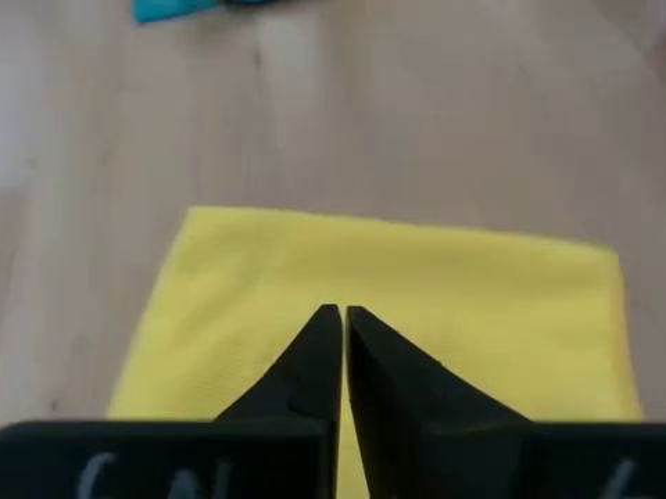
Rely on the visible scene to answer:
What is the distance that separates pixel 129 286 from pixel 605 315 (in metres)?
0.217

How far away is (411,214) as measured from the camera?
23.0 centimetres

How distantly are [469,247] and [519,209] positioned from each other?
0.036 meters

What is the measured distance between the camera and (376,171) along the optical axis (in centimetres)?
24.4

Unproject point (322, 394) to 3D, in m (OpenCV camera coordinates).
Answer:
(-0.002, 0.020, 0.063)

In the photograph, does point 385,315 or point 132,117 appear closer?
point 385,315

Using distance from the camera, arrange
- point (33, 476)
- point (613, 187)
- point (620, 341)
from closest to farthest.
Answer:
1. point (33, 476)
2. point (620, 341)
3. point (613, 187)

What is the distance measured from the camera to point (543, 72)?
0.281 metres

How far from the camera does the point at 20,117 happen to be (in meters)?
0.273

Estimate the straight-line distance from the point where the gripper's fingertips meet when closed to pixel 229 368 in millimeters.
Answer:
100

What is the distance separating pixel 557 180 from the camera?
23.8 centimetres

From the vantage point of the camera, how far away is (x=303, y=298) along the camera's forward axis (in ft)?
0.675

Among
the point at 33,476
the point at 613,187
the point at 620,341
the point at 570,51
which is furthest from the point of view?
the point at 570,51

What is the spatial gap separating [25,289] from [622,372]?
0.891 ft

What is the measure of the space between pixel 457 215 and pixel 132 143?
188 mm

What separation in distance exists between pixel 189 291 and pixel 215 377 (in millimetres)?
44

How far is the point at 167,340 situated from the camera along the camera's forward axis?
0.197 m

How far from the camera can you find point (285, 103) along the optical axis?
27.2cm

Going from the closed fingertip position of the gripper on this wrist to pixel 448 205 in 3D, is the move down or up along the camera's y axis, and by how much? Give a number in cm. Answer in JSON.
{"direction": "up", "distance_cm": 4.1}

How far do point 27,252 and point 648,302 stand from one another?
298mm

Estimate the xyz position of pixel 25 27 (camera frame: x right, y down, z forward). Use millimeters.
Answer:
(-229, -166, 321)

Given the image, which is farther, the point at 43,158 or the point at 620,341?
the point at 43,158

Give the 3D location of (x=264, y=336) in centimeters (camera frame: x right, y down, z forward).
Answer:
(-3.0, 3.8, 19.7)

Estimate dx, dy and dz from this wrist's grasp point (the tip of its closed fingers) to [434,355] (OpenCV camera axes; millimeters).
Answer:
(38, 26, 81)

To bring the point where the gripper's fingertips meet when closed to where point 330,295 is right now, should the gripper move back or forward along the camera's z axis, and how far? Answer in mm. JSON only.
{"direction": "forward", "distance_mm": 96}

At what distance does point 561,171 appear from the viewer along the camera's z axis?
0.794 ft
